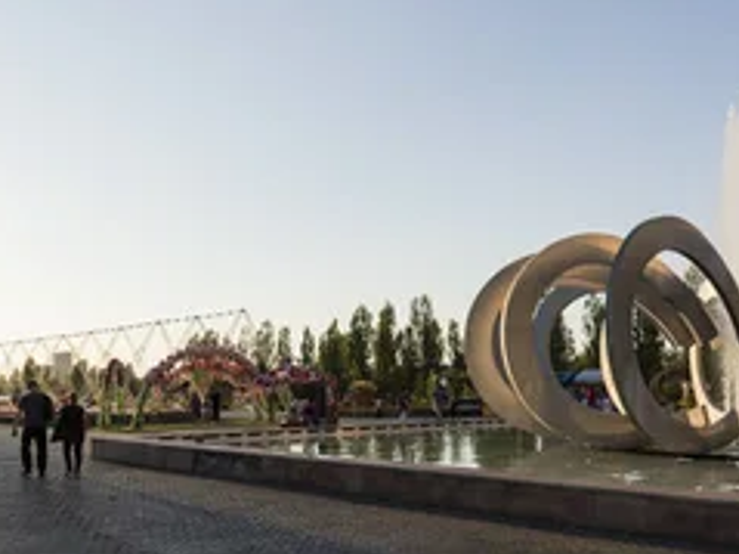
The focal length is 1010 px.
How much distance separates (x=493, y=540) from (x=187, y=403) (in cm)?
3557

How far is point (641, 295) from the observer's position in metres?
19.1

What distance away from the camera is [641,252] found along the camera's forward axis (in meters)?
17.0

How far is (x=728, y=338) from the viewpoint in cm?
2472

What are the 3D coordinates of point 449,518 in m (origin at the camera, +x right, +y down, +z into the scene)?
(0.94, 2.85, 11.68)

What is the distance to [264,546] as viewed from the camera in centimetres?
979

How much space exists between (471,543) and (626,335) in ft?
26.2

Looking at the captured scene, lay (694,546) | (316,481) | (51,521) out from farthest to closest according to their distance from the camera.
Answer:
(316,481) > (51,521) > (694,546)

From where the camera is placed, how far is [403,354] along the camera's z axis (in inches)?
2866

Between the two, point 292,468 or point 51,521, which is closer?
point 51,521

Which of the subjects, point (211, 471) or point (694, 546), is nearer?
point (694, 546)

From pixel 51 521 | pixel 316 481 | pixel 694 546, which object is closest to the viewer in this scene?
pixel 694 546

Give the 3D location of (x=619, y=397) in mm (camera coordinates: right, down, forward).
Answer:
(4327, 2121, 17409)

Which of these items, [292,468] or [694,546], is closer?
[694,546]

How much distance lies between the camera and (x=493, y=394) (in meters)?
21.3

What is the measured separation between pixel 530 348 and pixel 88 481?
331 inches

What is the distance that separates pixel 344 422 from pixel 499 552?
1072 inches

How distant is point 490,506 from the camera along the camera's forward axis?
11652 millimetres

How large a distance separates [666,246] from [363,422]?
20.1m

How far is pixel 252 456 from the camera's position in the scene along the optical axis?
1597cm

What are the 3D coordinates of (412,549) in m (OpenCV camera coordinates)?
(0.41, 2.63, 9.56)

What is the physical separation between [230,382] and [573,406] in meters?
21.0

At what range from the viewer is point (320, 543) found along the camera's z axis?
994 centimetres
